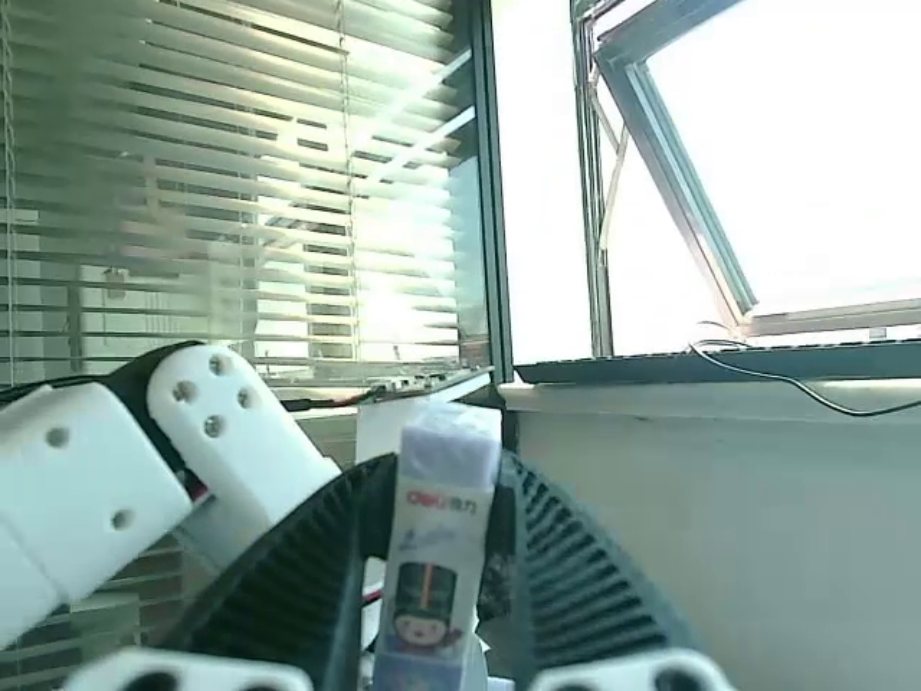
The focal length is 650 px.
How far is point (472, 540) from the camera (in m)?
0.115
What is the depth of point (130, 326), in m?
0.601
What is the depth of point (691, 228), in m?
0.933
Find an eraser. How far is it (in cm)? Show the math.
Pixel: (439, 547)
Edge pixels: (391, 544), (484, 554)
Size in the image = √((484 - 391)² + (554 - 544)²) = 94 px
Real size ≈ 1.7 cm
Depth = focal length · real size / size in the image = 650 · 1.7 / 94 = 11.8 cm
